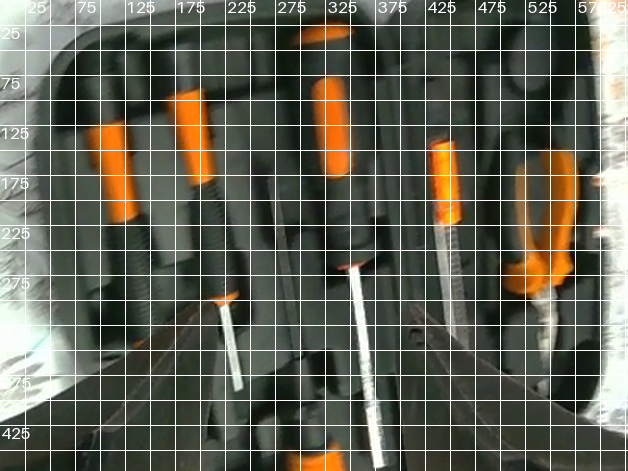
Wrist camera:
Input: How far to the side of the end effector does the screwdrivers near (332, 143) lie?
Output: right by 0.3 inches
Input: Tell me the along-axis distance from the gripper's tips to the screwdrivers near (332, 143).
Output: 4.2 inches
